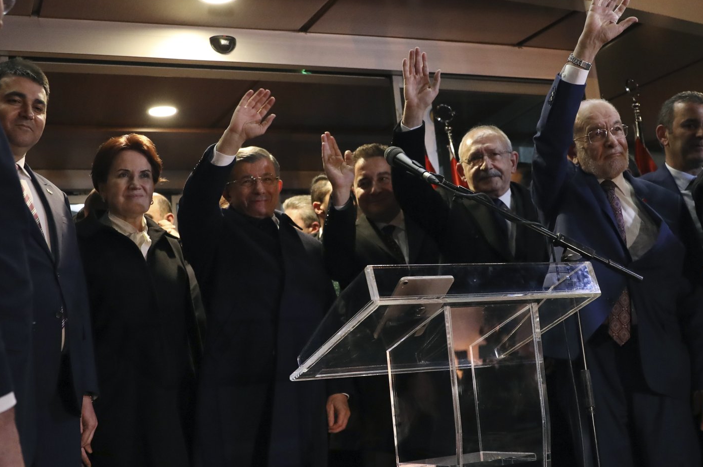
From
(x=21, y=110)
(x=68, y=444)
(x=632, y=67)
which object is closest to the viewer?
(x=68, y=444)

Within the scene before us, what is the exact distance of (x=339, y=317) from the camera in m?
1.75

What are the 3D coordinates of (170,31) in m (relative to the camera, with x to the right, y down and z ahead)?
(-0.93, -1.04, 4.16)

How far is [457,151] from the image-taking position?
5144mm

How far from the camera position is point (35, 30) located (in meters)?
3.83

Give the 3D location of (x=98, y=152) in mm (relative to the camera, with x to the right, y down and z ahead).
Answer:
(-925, -295, 2960)

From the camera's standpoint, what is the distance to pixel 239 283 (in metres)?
2.74

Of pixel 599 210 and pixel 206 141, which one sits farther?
pixel 206 141

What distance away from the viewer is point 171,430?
2.62 m

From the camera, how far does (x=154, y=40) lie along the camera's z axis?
412 centimetres

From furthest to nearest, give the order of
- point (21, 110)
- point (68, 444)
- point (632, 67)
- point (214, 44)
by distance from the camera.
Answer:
point (632, 67)
point (214, 44)
point (21, 110)
point (68, 444)

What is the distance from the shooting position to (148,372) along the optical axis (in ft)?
8.69

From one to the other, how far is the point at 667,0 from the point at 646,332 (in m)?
2.74

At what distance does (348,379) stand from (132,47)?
218 centimetres

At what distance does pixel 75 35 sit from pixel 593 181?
2.58 metres

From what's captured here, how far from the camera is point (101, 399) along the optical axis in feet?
8.49

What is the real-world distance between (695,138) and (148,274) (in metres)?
2.36

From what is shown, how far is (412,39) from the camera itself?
476 centimetres

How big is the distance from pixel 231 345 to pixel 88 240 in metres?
0.61

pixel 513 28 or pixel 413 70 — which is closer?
pixel 413 70

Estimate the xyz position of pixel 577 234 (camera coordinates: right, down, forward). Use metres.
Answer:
(0.73, 0.00, 2.65)

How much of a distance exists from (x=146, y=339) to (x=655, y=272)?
65.7 inches

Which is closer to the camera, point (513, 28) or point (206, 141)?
point (513, 28)
